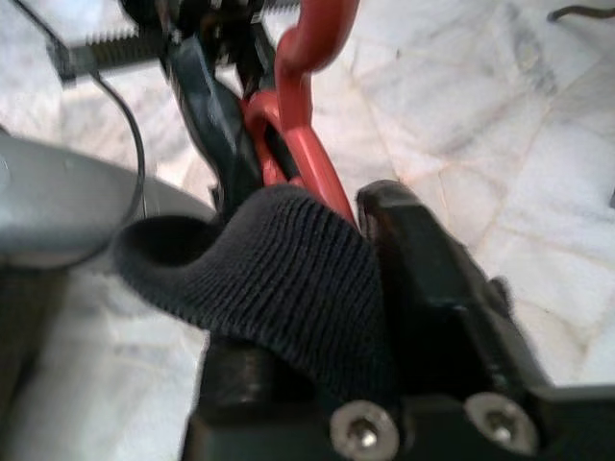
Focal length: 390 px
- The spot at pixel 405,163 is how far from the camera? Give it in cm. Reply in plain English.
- Measured from the camera, the spot at pixel 405,163 is 95.9 cm away.
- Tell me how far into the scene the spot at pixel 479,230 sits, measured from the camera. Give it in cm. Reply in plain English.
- The distance between the lens and the spot at pixel 479,230 is 86.1 cm.
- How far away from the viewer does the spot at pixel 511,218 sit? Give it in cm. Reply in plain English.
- The z-distance from the camera to the spot at pixel 511,218 is 86.3 cm.
